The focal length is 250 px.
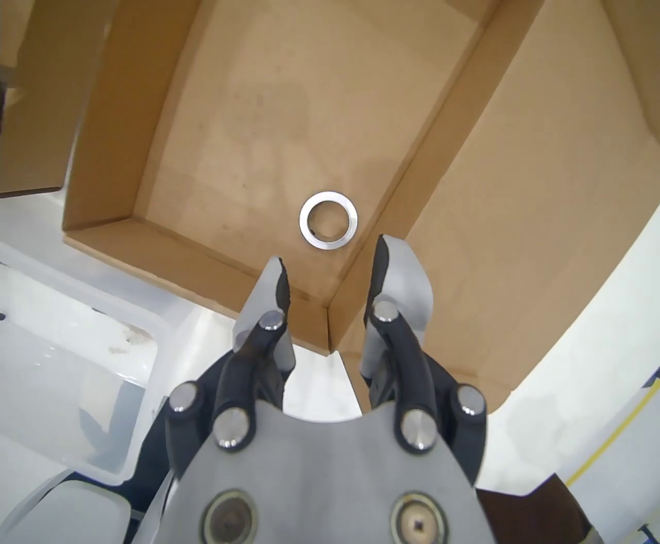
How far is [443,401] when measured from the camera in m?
0.071

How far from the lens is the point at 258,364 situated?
72mm

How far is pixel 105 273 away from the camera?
15.4 cm

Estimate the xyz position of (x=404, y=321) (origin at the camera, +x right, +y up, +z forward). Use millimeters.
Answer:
(26, -20, 85)

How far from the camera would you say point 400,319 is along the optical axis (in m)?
0.085

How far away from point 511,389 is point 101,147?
469 mm

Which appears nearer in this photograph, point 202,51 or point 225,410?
point 225,410

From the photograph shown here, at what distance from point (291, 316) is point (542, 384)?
0.338 metres

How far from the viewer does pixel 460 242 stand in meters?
0.178

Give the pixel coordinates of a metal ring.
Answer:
(330, 220)

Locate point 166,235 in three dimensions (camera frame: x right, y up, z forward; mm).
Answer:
(-144, 25, 214)

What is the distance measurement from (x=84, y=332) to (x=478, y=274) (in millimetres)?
399

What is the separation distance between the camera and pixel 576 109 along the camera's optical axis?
6.22 inches

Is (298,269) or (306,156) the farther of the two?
(298,269)

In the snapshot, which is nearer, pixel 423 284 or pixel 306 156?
pixel 423 284

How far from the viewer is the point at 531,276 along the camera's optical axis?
0.742ft

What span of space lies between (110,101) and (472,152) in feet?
0.758

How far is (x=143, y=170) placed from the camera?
0.202 m
